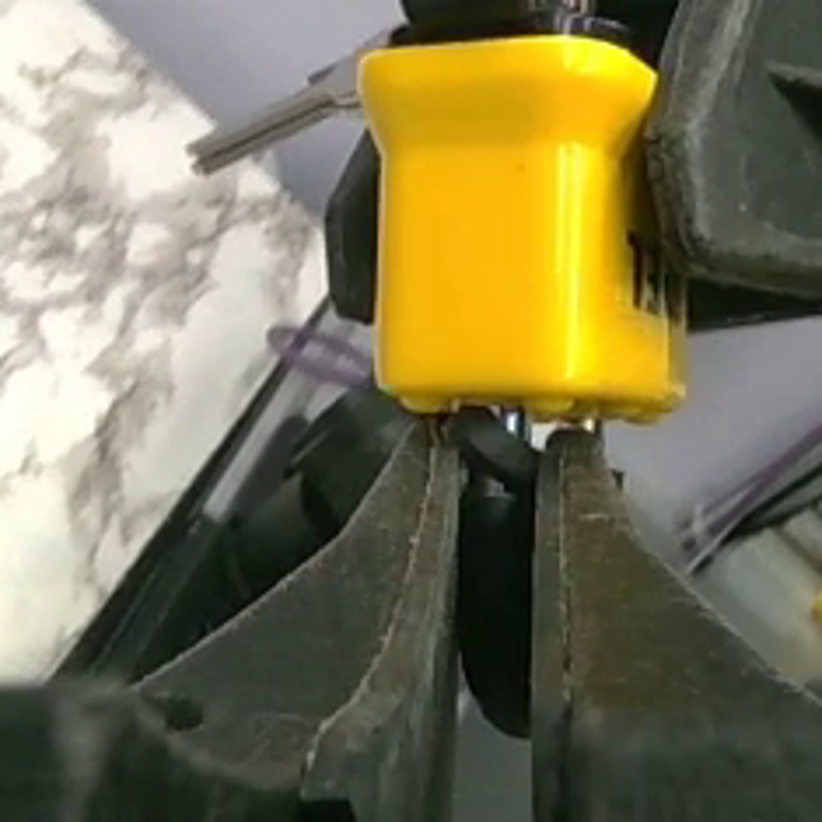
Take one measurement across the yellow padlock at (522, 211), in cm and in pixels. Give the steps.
Real span ≈ 3.8 cm
Edges: (513, 40), (533, 414)
Span in pixels = √((533 − 513)² + (414 − 40)²) = 375 px
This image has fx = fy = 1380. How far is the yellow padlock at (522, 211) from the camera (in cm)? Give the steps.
Distance = focal length × real span ÷ span in pixels = 1380 × 3.8 ÷ 375 = 14.0 cm
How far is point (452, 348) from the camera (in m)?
0.138
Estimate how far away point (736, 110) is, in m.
0.139
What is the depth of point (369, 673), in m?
0.083
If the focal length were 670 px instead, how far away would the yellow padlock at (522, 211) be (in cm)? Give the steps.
Distance = focal length × real span ÷ span in pixels = 670 × 3.8 ÷ 375 = 6.8 cm
